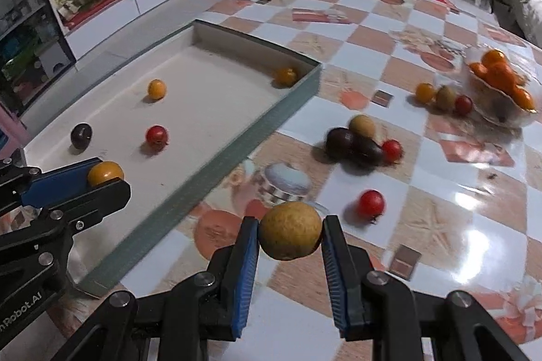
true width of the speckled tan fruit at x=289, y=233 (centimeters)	2.5
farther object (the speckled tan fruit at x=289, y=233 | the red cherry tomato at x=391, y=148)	red cherry tomato
